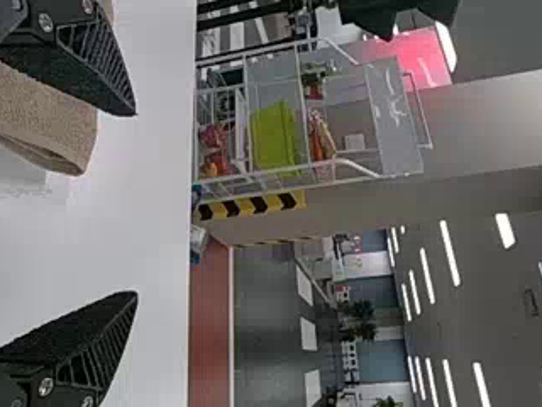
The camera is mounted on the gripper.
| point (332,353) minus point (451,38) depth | 3.96 m |
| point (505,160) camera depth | 2.11 m |
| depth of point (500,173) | 2.14 m |
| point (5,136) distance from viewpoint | 0.28 m |
